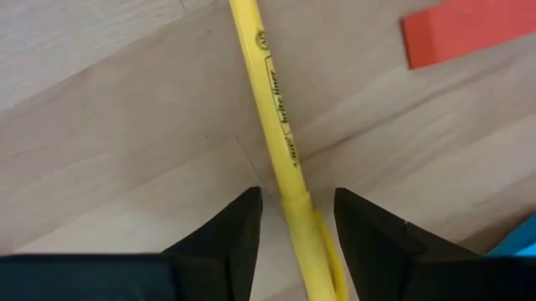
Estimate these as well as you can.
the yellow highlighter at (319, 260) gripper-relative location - 0.8 cm to the right, 1.6 cm down, 1.8 cm back.
